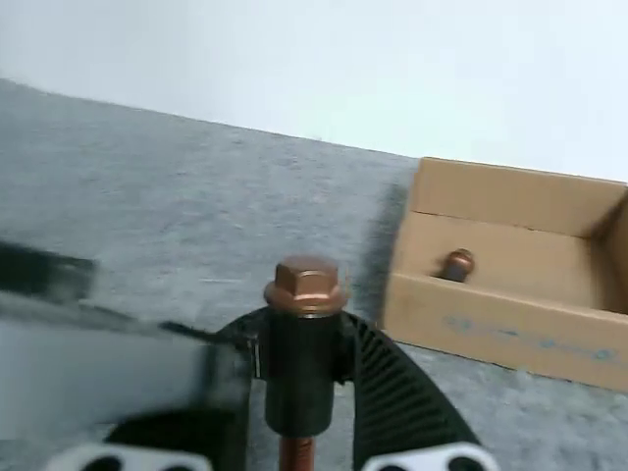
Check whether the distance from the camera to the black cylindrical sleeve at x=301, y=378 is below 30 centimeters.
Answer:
yes
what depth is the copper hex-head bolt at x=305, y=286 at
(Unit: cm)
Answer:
10.8 centimeters
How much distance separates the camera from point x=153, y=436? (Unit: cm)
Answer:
7.7 centimeters
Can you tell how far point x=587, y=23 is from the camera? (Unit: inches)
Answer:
13.9 inches
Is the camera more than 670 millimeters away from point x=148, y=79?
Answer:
no
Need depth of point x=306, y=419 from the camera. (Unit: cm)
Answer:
11.6 centimeters
